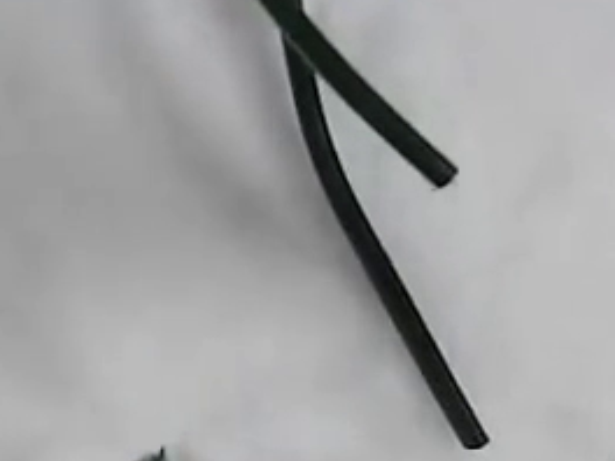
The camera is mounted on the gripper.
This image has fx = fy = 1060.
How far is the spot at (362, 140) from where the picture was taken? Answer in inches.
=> I'd say 5.8 inches.
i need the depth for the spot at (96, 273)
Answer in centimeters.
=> It's about 14.5 centimeters away.
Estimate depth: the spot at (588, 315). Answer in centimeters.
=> About 15.6 centimeters.
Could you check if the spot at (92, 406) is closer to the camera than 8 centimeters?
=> Nope.
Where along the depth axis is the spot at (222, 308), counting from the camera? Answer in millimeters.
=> The spot at (222, 308) sits about 149 millimeters away.
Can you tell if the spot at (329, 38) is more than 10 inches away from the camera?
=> Nope.
